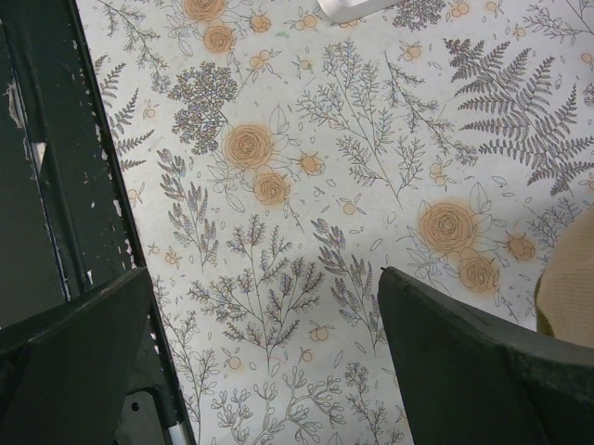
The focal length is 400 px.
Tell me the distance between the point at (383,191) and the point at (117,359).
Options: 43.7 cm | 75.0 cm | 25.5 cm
25.5 cm
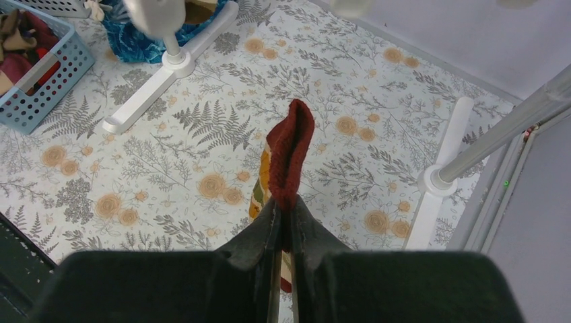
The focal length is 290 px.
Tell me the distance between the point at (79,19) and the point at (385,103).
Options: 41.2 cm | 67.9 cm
67.9 cm
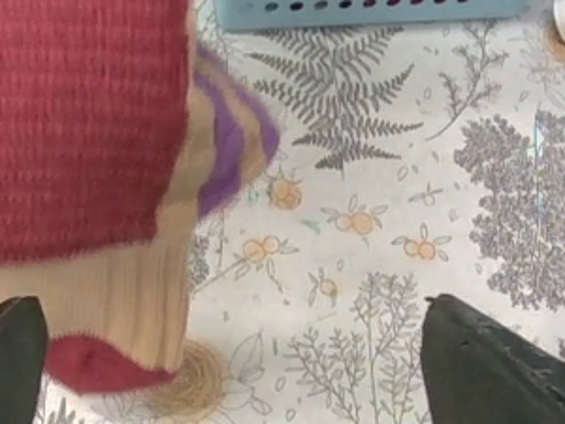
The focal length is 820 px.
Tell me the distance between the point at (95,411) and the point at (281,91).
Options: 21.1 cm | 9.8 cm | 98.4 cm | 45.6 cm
21.1 cm
